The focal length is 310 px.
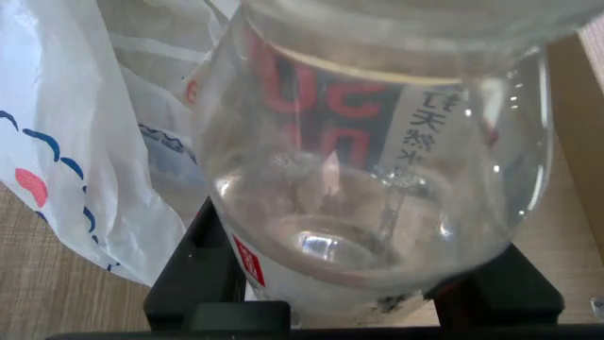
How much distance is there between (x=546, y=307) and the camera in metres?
0.07

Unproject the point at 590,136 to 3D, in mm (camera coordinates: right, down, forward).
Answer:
(200, -23, 209)

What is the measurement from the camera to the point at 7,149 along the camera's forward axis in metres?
0.11

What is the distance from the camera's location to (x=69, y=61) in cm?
10.9

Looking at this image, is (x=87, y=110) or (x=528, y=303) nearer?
(x=528, y=303)

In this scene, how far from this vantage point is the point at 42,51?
10.2 centimetres

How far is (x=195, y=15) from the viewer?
8.23 inches

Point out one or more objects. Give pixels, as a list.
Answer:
- label (378,123)

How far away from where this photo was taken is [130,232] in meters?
0.14

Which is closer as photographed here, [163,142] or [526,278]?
[526,278]

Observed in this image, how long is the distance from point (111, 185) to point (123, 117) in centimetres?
3.1

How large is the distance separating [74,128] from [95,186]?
0.03 metres

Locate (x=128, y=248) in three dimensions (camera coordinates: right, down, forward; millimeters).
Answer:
(-79, 37, 140)

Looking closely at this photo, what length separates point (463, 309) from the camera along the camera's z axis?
76 mm

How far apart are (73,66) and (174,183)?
0.10 metres

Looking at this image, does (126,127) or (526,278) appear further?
(126,127)

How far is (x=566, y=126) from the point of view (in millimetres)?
227

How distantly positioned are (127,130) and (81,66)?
35mm
